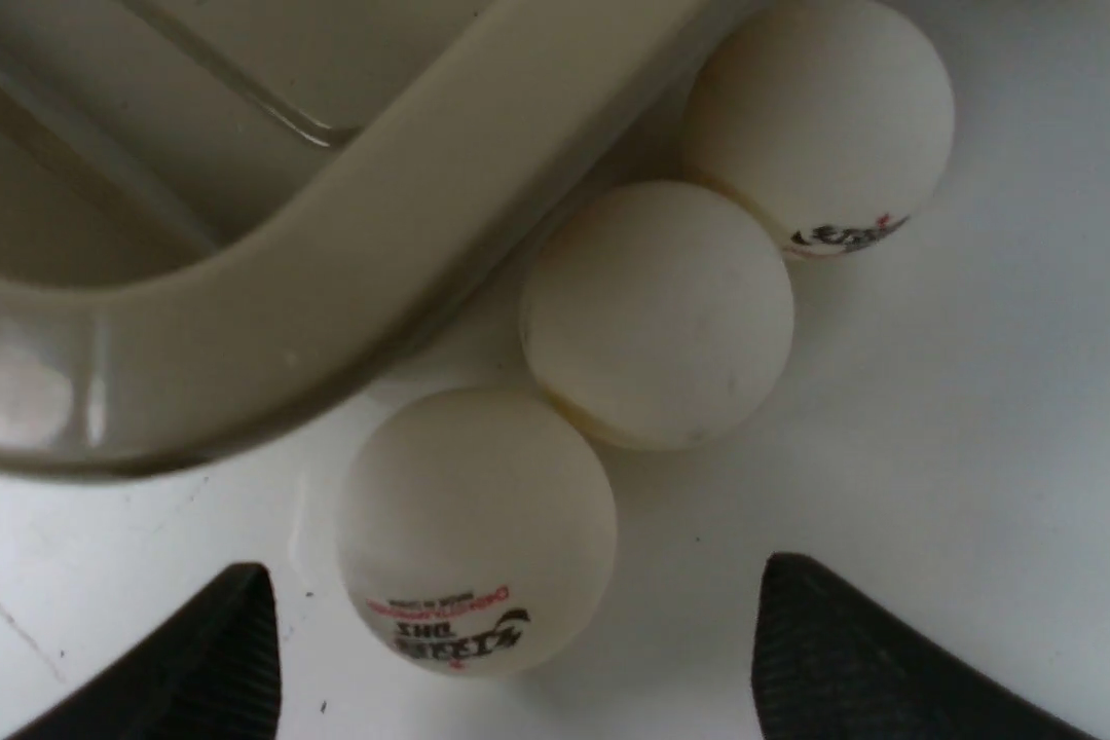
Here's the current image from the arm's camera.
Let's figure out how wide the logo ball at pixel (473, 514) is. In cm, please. Measured across, the logo ball at pixel (473, 514) comes to 3.8 cm.
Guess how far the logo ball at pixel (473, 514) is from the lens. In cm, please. The scene depth at the logo ball at pixel (473, 514) is 11.8 cm.
